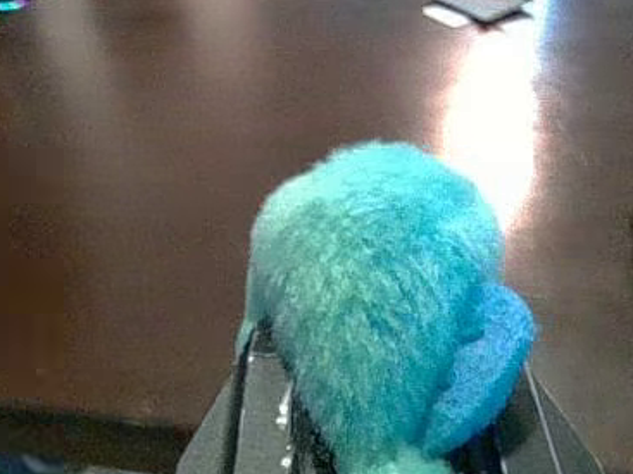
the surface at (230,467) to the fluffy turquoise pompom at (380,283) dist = 2.5 cm
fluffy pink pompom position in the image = Not in view
